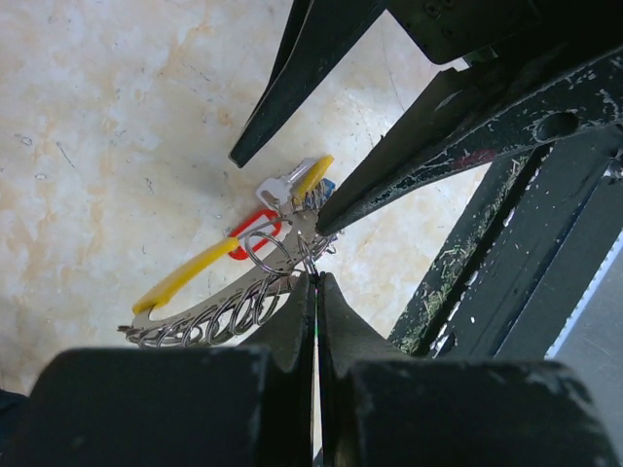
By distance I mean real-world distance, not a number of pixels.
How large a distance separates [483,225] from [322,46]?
0.992 feet

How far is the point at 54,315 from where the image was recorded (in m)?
0.269

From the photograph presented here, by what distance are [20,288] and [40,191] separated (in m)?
0.070

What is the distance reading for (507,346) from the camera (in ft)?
1.166

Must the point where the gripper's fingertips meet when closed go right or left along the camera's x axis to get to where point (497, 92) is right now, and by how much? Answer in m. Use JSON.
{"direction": "right", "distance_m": 0.044}

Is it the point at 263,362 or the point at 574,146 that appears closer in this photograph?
the point at 263,362

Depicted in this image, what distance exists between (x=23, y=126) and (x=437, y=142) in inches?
10.61

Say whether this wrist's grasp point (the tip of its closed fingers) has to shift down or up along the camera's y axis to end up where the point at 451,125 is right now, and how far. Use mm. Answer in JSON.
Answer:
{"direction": "up", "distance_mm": 48}

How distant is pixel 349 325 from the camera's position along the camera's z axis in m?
0.094

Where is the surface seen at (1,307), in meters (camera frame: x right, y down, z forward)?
(-0.219, 0.051, 0.261)

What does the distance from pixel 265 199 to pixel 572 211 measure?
0.283 meters

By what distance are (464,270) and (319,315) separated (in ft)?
0.930

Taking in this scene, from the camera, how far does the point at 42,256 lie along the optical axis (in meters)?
0.261

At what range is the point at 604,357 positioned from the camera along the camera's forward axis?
385mm

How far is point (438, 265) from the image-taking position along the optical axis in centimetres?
35.0

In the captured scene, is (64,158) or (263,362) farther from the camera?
(64,158)

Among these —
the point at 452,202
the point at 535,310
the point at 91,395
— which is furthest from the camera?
the point at 535,310

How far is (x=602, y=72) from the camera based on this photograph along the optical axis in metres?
0.079

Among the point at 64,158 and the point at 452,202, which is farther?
the point at 452,202

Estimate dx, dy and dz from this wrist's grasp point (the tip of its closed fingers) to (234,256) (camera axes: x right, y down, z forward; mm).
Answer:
(-63, -2, 138)

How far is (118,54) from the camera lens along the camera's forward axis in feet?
0.825

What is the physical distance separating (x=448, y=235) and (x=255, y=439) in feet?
1.051

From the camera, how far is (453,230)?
34.7cm

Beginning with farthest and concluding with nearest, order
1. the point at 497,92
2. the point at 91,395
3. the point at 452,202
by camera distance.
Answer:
1. the point at 452,202
2. the point at 497,92
3. the point at 91,395

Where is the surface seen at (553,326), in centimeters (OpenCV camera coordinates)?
(22.8, 8.9, 36.2)

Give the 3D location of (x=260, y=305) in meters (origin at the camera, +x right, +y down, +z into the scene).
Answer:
(-0.020, 0.025, 0.134)

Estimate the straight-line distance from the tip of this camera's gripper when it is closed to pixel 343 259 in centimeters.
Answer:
16.3
